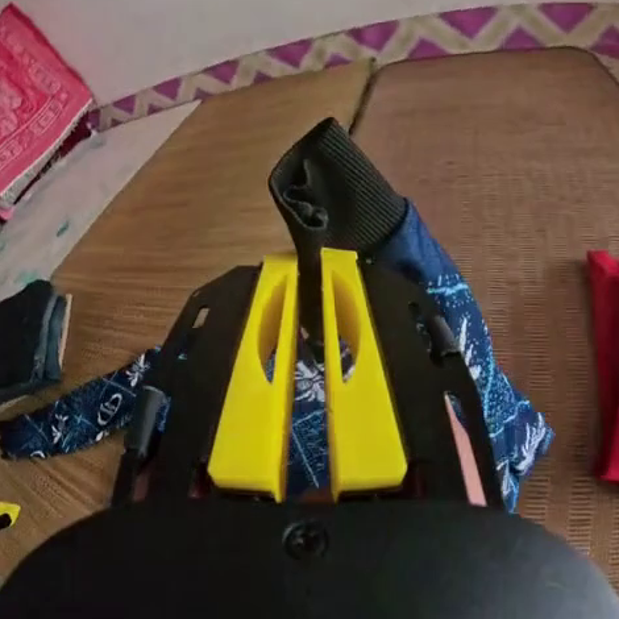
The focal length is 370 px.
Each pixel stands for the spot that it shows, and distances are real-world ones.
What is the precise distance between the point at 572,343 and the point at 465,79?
1010 millimetres

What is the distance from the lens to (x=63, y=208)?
153.5 cm

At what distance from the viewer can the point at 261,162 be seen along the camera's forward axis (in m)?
1.083

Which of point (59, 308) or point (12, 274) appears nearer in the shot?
point (59, 308)

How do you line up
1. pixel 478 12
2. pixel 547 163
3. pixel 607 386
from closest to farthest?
pixel 607 386 → pixel 547 163 → pixel 478 12

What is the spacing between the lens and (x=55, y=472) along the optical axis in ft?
2.125

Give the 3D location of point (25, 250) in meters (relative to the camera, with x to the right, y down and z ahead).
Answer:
(-1.333, -0.226, 1.434)

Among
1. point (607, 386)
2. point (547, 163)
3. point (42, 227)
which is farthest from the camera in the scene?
point (42, 227)

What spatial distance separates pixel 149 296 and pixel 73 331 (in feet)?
0.901

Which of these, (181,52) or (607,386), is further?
(181,52)

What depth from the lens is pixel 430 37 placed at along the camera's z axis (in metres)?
1.183

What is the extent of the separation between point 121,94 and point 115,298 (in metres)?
1.698

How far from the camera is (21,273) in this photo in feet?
4.282

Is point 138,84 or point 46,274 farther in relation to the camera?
point 138,84

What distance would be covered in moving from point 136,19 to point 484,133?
181.5 cm

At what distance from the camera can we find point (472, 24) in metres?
1.082

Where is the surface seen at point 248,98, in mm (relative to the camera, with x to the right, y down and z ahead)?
(-287, -948, 1492)

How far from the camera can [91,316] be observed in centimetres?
92.3

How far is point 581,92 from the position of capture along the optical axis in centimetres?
81.9

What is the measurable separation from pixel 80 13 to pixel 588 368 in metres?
2.632

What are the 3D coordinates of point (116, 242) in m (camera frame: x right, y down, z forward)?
(-0.640, -0.203, 1.119)

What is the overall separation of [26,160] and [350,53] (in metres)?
1.952

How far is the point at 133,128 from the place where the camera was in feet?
6.137
